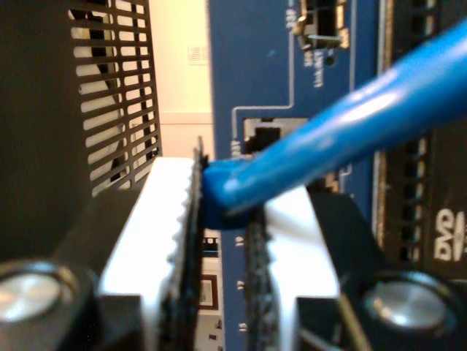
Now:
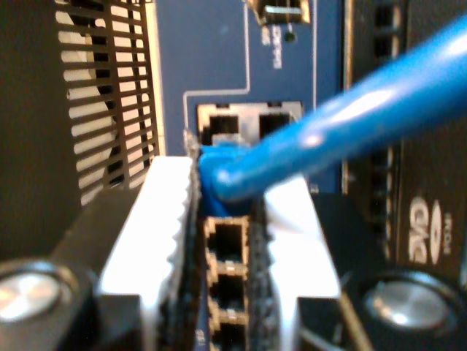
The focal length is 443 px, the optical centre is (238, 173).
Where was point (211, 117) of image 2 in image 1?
[256, 129]
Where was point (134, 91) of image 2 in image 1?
[138, 85]
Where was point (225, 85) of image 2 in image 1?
[270, 102]
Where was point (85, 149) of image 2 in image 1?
[96, 142]
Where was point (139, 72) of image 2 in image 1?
[141, 66]
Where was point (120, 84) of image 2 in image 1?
[126, 78]
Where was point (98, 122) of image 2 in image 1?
[106, 115]
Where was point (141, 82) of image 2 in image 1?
[144, 75]
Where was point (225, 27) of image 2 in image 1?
[273, 51]
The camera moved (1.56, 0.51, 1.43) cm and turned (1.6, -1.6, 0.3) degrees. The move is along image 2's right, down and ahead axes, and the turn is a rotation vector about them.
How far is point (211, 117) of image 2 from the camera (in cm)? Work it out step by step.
Match in image 1: (256, 129)
Lens distortion: small
Corrected for the turn = (256, 129) rotated by (-1.6, 1.6, -0.3) degrees = (268, 141)
Shift in x = 268 - 211 = 57 px
Pixels from centre = 268 - 238 = 30 px
Depth = (focal length * move right - pixels from centre * move ahead) / shift = (443 * 1.56 - 30 * 1.43) / 57 = (691.08 - 42.9) / 57 = 648.18 / 57 = 11.4 cm
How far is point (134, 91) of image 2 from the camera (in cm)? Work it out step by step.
Match in image 1: (138, 85)
Lens distortion: small
Corrected for the turn = (138, 85) rotated by (-1.6, 1.6, -0.3) degrees = (151, 99)
Shift in x = 151 - 134 = 17 px
Pixels from centre = 151 - 238 = -87 px
Depth = (focal length * move right - pixels from centre * move ahead) / shift = (443 * 1.56 - (-87) * 1.43) / 17 = (691.08 - (-124.41)) / 17 = 815.49 / 17 = 48.0 cm
